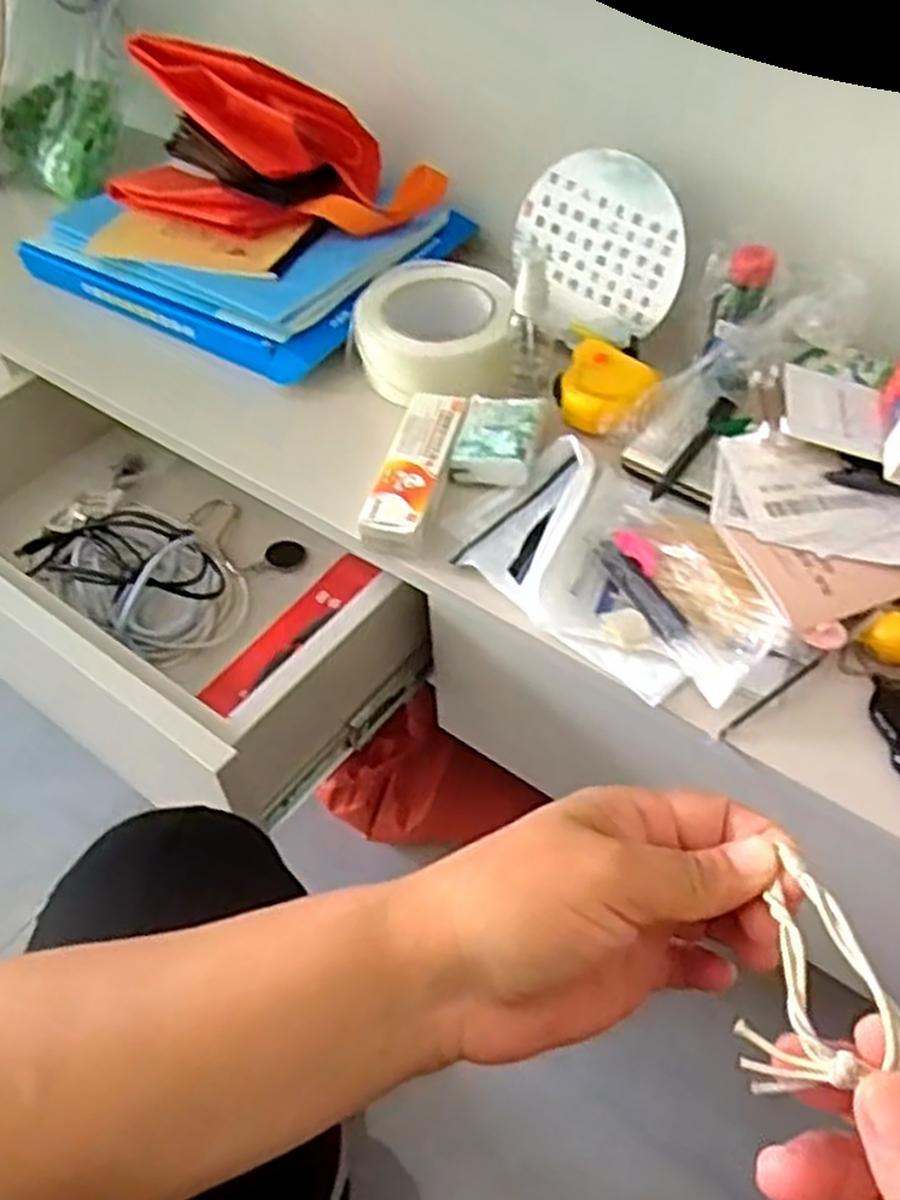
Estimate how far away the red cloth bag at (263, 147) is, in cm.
75.2
